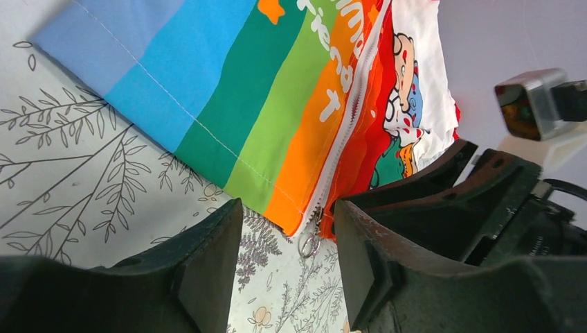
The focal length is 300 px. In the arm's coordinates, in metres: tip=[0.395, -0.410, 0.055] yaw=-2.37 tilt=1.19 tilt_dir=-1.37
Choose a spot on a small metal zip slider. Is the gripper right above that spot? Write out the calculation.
Small metal zip slider: pixel (314, 239)
Going straight down, the gripper lands at: (241, 203)
Offset right in the picture ≈ 0.080 m
Offset up in the picture ≈ -0.034 m
Picture right, in the arm's axes = (cos(yaw), sin(yaw)) = (cos(-2.37), sin(-2.37)) = (-0.717, -0.697)
Picture up, in the arm's axes = (-sin(yaw), cos(yaw)) = (0.697, -0.717)
Move = offset right × picture right + offset up × picture up = 0.080 × (-0.717, -0.697) + (-0.034) × (0.697, -0.717) = (-0.081, -0.031) m
New position = tip + move = (0.395, -0.410) + (-0.081, -0.031) = (0.314, -0.441) m
Length of the move = √((-0.081)² + (-0.031)²) = 0.087 m
Lined up (within 0.02 m)? 0.087 ≥ 0.02, so no
